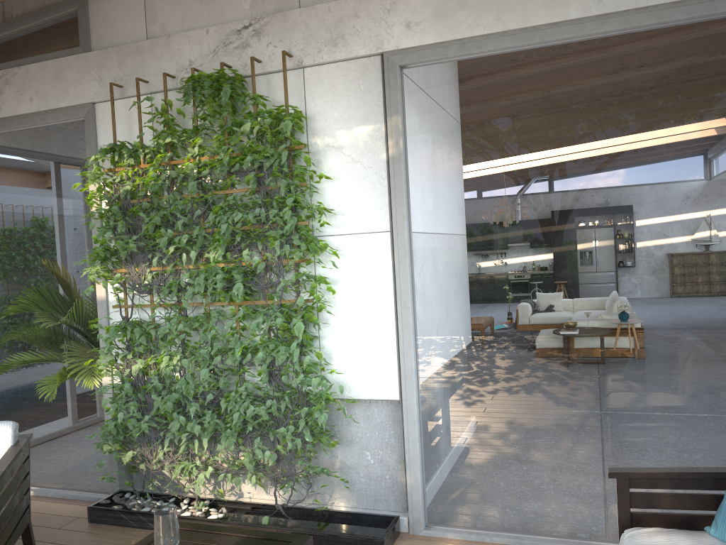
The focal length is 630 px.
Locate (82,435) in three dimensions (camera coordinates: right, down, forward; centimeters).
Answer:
(-192, 112, 432)

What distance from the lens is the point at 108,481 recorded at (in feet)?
13.1

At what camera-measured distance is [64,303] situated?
4314 millimetres

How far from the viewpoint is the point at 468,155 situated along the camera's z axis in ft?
10.9

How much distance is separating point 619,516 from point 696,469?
369 mm

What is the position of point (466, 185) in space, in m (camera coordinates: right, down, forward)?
(0.55, -0.46, 3.34)

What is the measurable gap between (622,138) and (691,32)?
56 cm

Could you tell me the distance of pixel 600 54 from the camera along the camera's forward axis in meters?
3.08

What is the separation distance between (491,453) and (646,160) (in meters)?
1.68

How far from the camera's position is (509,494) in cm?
333

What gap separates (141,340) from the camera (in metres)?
3.84

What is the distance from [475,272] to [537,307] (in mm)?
365

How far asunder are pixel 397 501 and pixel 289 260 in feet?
4.96

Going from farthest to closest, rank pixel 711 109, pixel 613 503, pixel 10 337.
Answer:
pixel 10 337, pixel 613 503, pixel 711 109

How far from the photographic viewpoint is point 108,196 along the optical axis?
3921mm

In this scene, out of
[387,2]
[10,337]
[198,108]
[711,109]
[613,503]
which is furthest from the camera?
[10,337]

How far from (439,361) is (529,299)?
1.92ft

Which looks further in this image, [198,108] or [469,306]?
[198,108]

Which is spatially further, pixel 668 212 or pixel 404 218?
pixel 404 218

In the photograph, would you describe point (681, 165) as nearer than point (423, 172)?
Yes

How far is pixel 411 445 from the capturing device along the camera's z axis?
11.4 feet

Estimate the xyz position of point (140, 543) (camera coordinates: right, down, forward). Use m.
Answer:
(-0.93, 1.13, 2.64)

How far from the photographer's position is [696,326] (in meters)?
2.99
